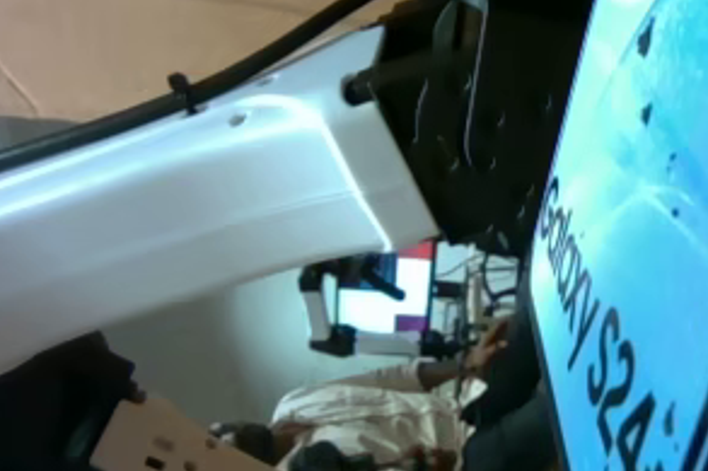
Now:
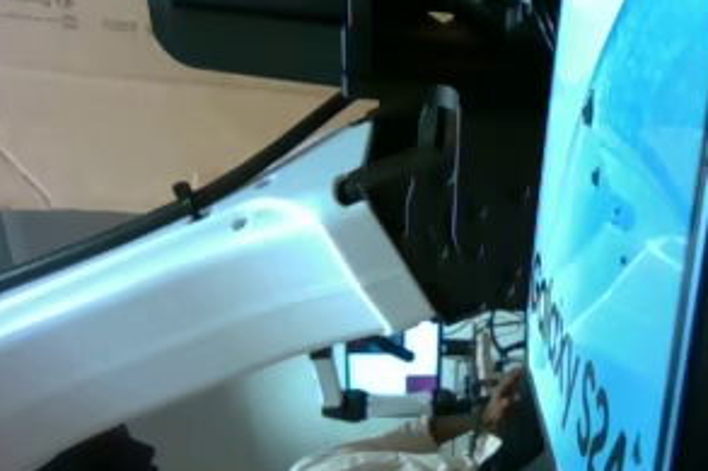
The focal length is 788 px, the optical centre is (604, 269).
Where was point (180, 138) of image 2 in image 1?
[172, 48]
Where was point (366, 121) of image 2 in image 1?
[377, 26]
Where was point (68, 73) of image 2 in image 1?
out of view
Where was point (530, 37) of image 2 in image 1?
out of view
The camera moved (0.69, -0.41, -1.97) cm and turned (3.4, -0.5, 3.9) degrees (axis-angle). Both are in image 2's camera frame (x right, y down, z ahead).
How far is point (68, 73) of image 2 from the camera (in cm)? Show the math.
In image 1: out of view, so can't triangulate
Estimated depth ≈ 85.0 cm
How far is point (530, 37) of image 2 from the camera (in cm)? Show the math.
In image 1: out of view, so can't triangulate
Estimated depth ≈ 22.3 cm
